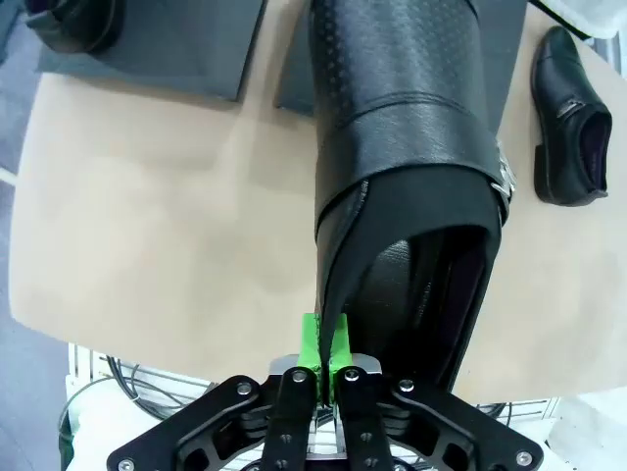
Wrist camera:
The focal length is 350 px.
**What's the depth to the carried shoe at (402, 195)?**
approximately 0.102m

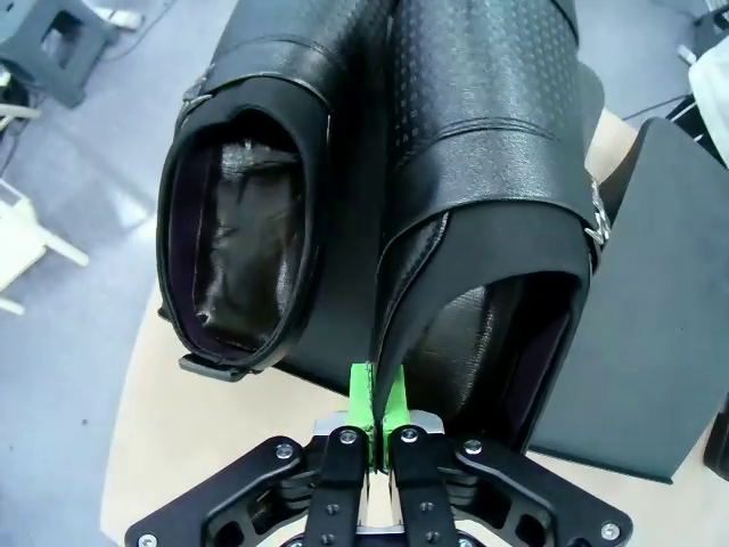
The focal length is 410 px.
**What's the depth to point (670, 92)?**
approximately 1.184m

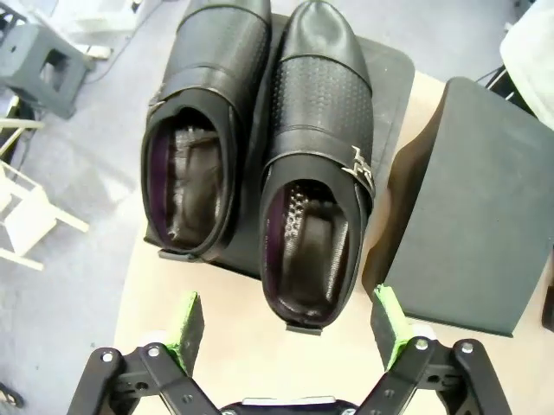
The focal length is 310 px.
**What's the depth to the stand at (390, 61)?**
approximately 0.248m

